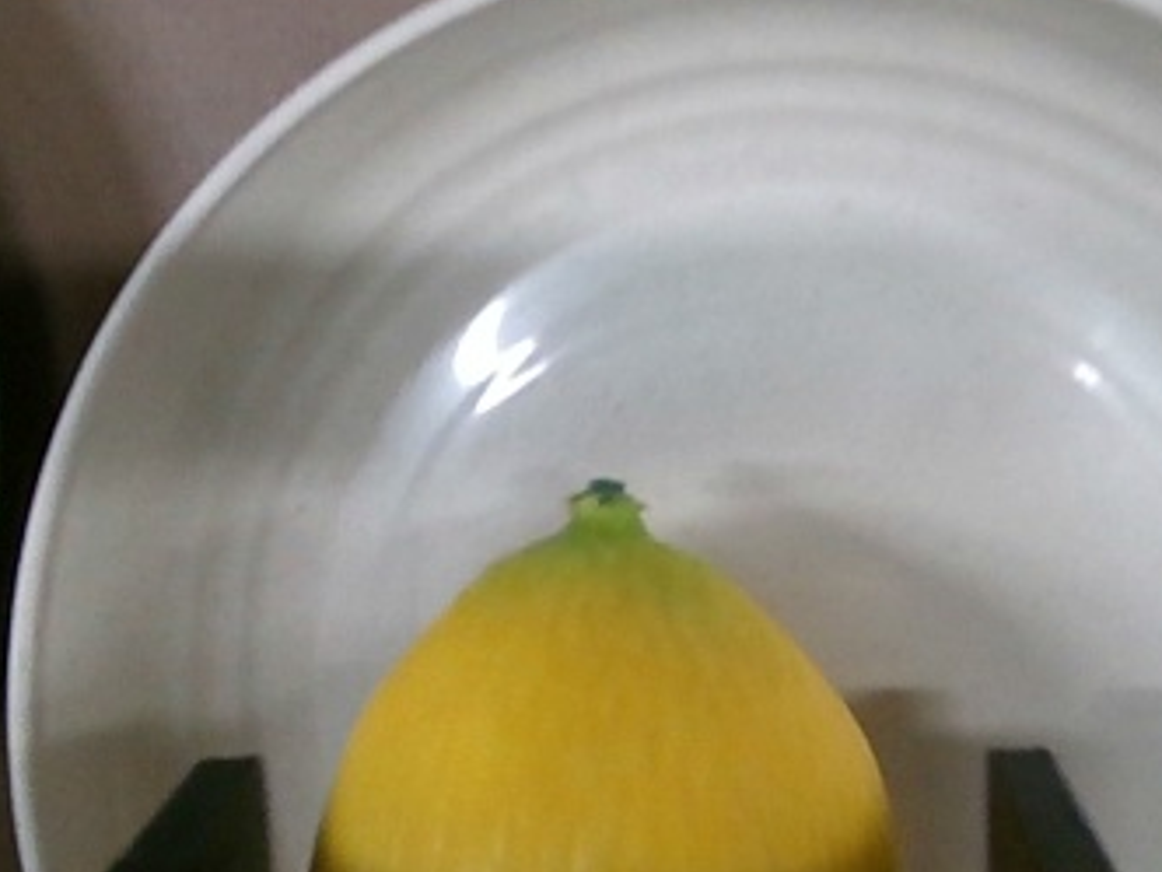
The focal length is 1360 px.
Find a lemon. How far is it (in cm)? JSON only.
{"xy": [610, 814], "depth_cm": 12.4}
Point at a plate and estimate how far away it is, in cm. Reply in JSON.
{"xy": [992, 250], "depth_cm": 16.8}
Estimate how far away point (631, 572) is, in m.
0.145
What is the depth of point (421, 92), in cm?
17.0
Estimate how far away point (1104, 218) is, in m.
0.163
